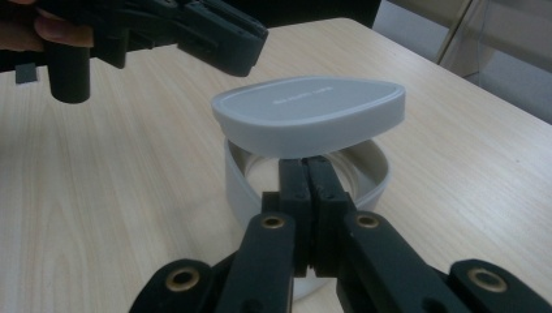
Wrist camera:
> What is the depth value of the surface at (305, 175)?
around 9.3 cm
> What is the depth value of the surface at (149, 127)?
around 29.8 cm
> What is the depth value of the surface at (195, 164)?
around 26.6 cm
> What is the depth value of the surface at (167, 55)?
around 40.5 cm
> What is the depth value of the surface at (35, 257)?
around 19.6 cm
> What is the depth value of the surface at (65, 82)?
around 19.8 cm
